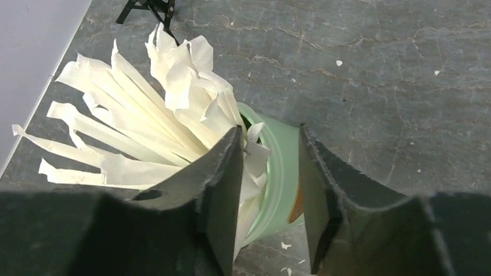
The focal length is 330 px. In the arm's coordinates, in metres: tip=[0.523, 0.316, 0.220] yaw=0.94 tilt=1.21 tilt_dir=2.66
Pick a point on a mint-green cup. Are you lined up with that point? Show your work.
Mint-green cup: pixel (281, 208)
Going straight down, the gripper lands at: (348, 166)
Error right in the image ≈ -0.027 m
Error up in the image ≈ -0.037 m
Image right, in the arm's axes = (cos(yaw), sin(yaw)) = (cos(0.94), sin(0.94)) = (0.590, 0.808)
Image up, in the arm's axes = (-sin(yaw), cos(yaw)) = (-0.808, 0.590)
Move = error right · image right + error up · image up = -0.027 · (0.590, 0.808) + (-0.037) · (-0.808, 0.590) = (0.014, -0.044) m
New position = tip + move = (0.523, 0.316) + (0.014, -0.044) = (0.537, 0.272) m
Distance to move = √(0.014² + (-0.044)²) = 0.046 m
Lined up (within 0.02 m)? 0.046 ≥ 0.02, so no
